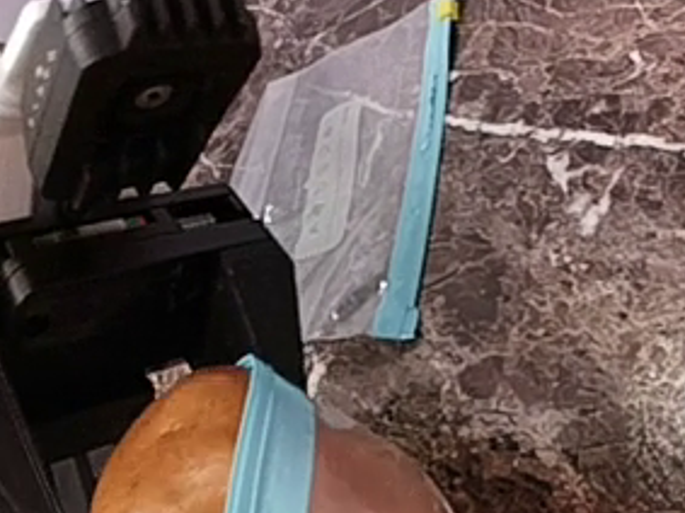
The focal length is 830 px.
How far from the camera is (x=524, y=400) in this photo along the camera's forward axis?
247 millimetres

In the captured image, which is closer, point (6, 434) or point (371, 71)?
point (6, 434)

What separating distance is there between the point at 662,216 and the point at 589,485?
90 millimetres

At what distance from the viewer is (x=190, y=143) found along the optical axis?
0.569 ft

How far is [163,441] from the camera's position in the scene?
0.142 m

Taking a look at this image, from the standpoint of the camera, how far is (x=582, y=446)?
225 millimetres

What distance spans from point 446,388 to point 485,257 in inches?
1.99

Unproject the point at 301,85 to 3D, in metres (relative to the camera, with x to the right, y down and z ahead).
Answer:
(-0.024, -0.095, 0.457)

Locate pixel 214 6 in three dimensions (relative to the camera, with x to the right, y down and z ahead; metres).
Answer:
(-0.023, -0.044, 0.141)

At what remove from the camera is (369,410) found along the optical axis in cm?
29.0

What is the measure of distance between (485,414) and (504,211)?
8.1 centimetres

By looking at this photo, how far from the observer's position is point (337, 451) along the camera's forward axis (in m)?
0.142

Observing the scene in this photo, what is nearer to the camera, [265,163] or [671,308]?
[671,308]

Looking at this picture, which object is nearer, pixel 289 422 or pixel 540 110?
pixel 289 422

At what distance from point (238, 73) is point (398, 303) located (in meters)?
0.164

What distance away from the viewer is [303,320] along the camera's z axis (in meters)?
0.331

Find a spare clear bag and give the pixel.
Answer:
(340, 180)

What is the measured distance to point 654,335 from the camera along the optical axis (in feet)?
0.747
